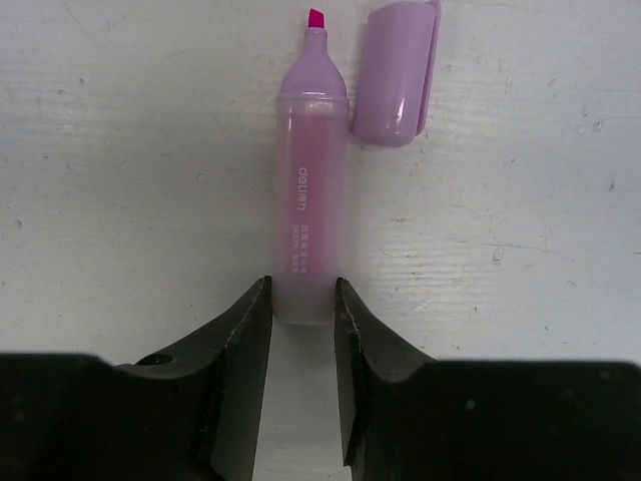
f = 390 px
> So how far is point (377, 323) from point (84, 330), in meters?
0.123 meters
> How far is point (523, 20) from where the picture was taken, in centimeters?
12.9 centimeters
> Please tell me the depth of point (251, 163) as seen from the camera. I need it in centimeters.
14.0 centimeters
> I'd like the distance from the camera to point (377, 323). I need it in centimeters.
10.1 centimeters
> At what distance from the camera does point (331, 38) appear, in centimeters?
13.1 centimeters
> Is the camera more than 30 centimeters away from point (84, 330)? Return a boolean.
false
